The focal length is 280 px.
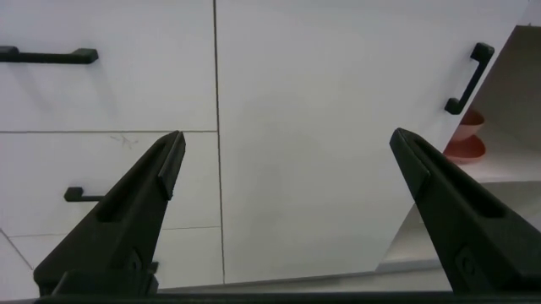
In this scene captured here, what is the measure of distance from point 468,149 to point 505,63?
0.30 metres

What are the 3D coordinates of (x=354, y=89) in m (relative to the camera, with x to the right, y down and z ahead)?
(0.117, -0.096, 0.389)

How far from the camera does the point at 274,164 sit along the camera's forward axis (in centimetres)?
45.0

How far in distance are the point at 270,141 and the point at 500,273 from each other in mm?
361

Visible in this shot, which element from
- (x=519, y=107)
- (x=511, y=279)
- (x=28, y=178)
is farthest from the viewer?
(x=519, y=107)

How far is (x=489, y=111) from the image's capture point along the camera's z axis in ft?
2.56

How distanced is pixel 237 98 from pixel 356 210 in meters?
0.34

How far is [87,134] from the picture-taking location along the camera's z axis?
1.238 ft

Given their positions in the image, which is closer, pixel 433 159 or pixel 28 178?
pixel 433 159

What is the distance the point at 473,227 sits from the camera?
0.08 metres

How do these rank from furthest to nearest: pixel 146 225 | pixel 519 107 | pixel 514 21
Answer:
pixel 519 107
pixel 514 21
pixel 146 225

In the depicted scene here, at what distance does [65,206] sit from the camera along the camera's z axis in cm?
45.0

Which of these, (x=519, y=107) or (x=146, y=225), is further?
(x=519, y=107)

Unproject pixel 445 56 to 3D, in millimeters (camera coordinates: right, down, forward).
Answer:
(238, -139, 378)

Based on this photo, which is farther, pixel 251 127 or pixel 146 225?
pixel 251 127

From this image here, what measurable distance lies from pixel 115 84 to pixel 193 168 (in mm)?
160

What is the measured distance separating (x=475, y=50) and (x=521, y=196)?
0.55m

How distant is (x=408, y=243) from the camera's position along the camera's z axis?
747mm

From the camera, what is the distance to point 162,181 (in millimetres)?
103

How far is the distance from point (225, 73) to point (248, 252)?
1.267 feet

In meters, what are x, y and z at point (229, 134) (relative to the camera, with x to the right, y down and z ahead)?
(-0.061, -0.033, 0.405)

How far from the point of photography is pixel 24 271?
0.54 meters

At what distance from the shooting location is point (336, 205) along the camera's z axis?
0.53 meters
